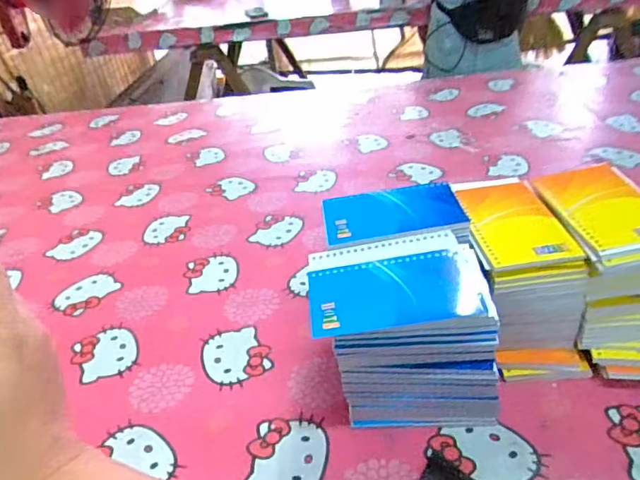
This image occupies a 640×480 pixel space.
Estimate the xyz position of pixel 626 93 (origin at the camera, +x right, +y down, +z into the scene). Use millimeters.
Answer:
(649, -310, 1079)

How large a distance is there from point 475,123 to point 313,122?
0.34 m

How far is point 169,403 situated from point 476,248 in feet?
1.13

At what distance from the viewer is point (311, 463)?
17.88 inches

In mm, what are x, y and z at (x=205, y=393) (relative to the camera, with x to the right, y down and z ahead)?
(-119, 160, 531)

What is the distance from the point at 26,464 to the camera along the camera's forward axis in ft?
0.77

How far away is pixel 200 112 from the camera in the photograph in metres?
1.22

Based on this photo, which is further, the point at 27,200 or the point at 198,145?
the point at 198,145

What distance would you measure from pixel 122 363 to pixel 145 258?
0.662 feet

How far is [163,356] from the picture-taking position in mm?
580

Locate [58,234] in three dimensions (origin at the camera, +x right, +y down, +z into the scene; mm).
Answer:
(-425, -10, 829)

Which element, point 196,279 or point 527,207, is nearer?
point 527,207

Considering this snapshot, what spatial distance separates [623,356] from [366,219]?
0.885 feet

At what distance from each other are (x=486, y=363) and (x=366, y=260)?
0.437 ft

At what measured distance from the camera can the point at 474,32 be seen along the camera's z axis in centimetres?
169.7

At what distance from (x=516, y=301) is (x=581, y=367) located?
0.300 ft

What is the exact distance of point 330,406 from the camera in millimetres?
496

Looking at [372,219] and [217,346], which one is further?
[217,346]

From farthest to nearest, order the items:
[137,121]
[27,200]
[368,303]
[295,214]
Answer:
[137,121], [27,200], [295,214], [368,303]

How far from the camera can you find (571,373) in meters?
0.48

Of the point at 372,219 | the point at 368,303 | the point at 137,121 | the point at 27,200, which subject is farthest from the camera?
the point at 137,121

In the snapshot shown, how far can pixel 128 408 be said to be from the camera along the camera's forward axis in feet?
1.72

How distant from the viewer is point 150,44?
2.14 metres
